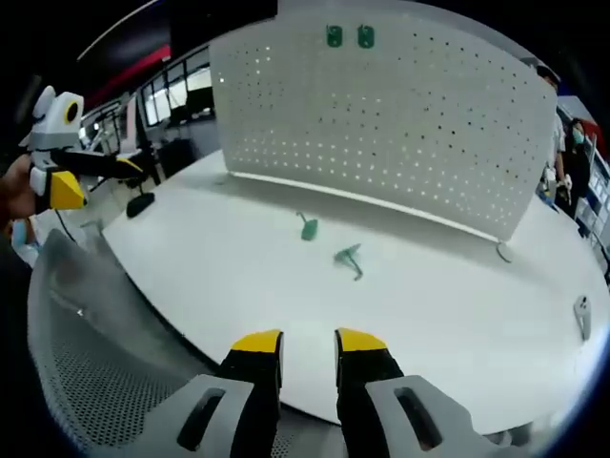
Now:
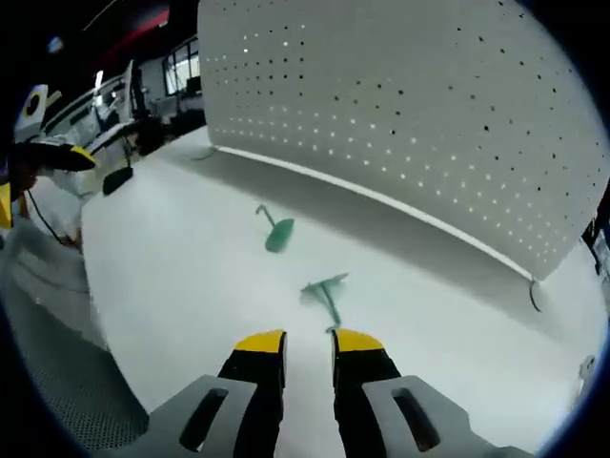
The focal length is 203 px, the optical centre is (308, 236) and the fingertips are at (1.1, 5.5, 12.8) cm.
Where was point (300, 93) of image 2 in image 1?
[301, 124]
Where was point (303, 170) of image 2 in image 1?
[310, 186]
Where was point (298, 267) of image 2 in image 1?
[328, 247]
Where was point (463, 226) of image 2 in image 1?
[440, 213]
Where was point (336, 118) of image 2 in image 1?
[330, 142]
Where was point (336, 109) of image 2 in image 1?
[329, 135]
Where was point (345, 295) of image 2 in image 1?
[363, 262]
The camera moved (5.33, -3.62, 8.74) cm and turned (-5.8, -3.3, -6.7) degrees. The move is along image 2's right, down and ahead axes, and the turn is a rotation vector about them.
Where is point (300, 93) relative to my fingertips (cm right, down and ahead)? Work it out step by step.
Same point in image 1: (301, 124)
Lens distortion: too large to triangulate
Depth ≈ 22.2 cm
Right of the camera ≈ -1.1 cm
Down from the camera ≈ -19.2 cm
From the fingertips = (right, down, depth) - fingertips = (-1.1, -19.2, 22.2) - (1.1, 5.5, 12.8) = (-2.2, -24.7, 9.4) cm
Between the fingers? no
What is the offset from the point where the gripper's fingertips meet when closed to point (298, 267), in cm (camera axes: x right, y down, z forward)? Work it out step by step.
Same point in image 1: (328, 247)
Lens distortion: small
With the camera's turn undone = (328, 247) rotated by (5.8, 3.3, 6.7) degrees = (340, 229)
Shift in x = 340 - 298 = 42 px
Pixels from centre = 340 - 308 = 32 px
Depth = (focal length * move right - pixels from centre * move ahead) / shift = (203 * 5.33 - 32 * 8.74) / 42 = (1081.99 - 279.68) / 42 = 802.31 / 42 = 19.1 cm
Right of the camera = (x - centre x) * depth / focal length = (298 - 308) * 19.1 / 203 = -0.9 cm
Down from the camera = (y - centre y) * depth / focal length = (267 - 236) * 19.1 / 203 = 2.9 cm
From the fingertips = (right, down, depth) - fingertips = (-0.9, 2.9, 19.1) - (1.1, 5.5, 12.8) = (-2.0, -2.6, 6.3) cm
Between the fingers? no
